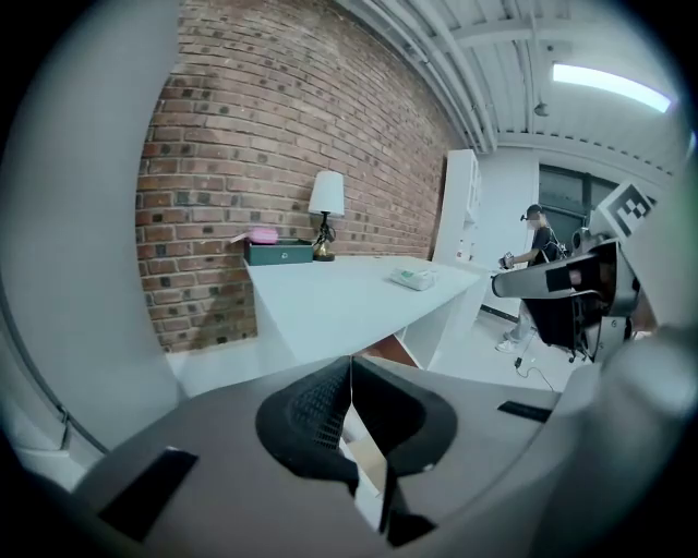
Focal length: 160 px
Q1. Camera distance of point [488, 242]?
A1. 2.21m.

Q2. Tell me how far into the scene point [288, 270] sits, measured from the camera.
A2. 0.54m.

Q3. In terms of distance from the camera, does point [490, 210] exceed point [321, 287]?
A3. Yes.

Q4. Checking: how far is point [481, 291] from my camera right now?
A4. 1.52m.

Q5. How far away does point [201, 255] sit from the point where this was shot?
A5. 0.52m.

